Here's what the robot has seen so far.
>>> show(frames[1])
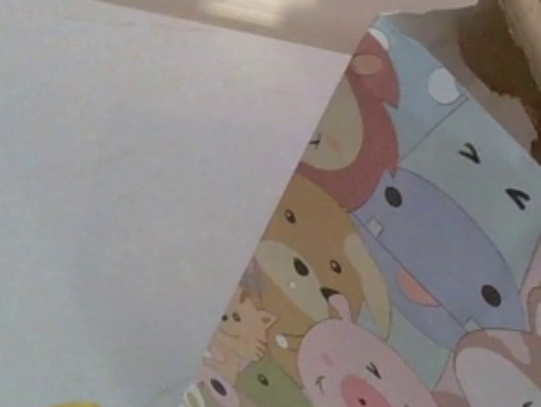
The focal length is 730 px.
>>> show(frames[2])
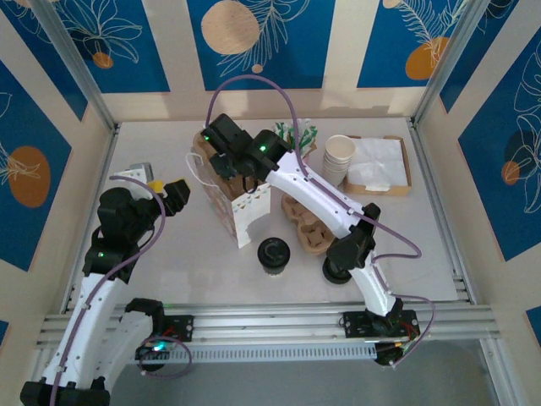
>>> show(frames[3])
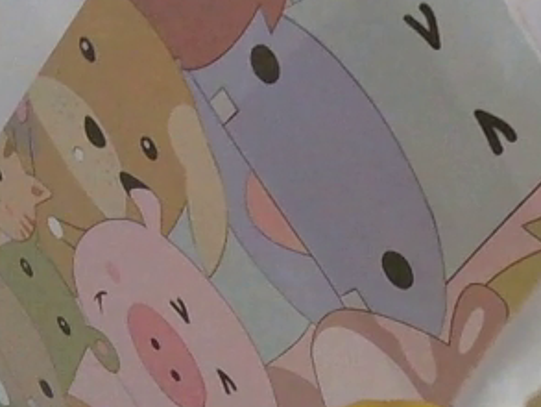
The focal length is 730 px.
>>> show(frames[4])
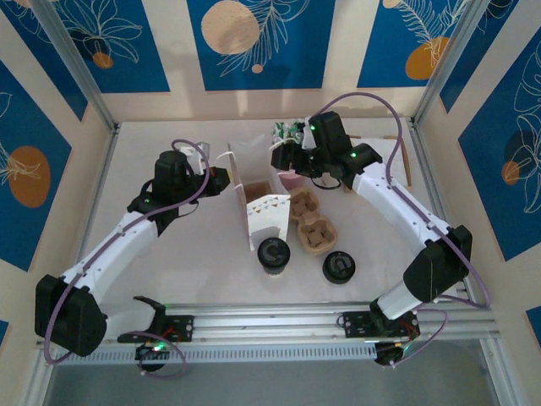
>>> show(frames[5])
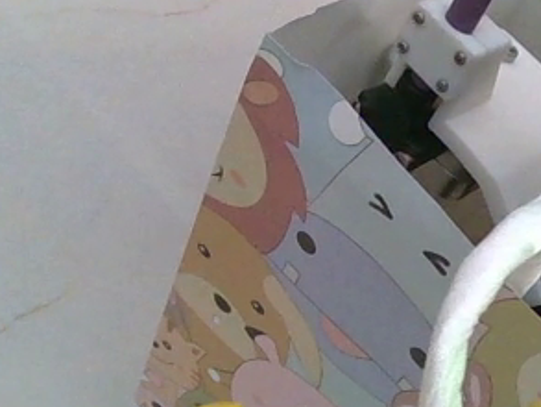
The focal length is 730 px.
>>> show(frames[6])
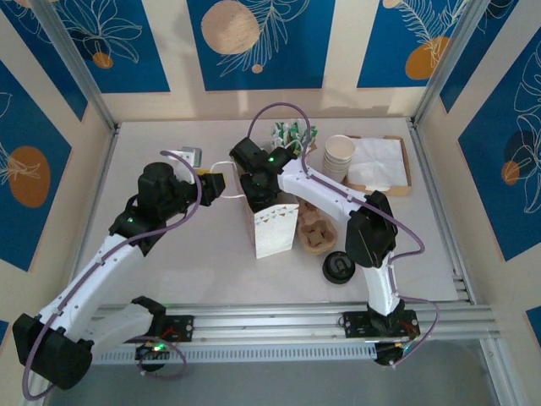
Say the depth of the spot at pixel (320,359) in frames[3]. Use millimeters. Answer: 125
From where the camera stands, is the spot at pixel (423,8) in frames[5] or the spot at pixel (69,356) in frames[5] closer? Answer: spot at pixel (423,8) in frames[5]
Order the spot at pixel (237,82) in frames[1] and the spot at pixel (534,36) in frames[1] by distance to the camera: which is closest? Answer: spot at pixel (534,36) in frames[1]
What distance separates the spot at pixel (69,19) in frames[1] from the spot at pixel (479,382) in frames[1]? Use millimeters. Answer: 454
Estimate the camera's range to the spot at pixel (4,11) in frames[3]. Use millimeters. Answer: 355
